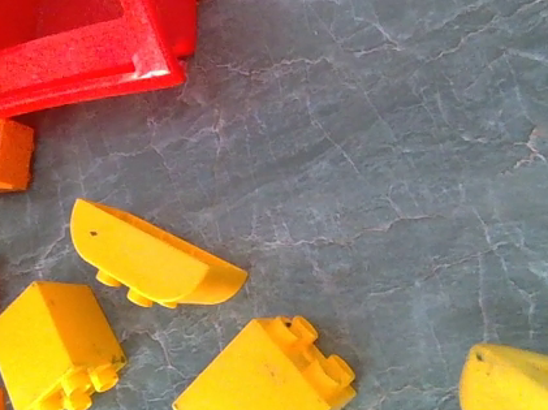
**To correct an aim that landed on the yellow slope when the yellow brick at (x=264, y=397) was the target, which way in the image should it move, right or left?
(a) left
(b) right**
b

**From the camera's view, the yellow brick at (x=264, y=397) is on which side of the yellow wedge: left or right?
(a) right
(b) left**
a

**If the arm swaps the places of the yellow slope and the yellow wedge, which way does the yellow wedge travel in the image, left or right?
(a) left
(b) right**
a

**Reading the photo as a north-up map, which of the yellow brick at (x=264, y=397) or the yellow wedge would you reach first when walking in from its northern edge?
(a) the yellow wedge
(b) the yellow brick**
a

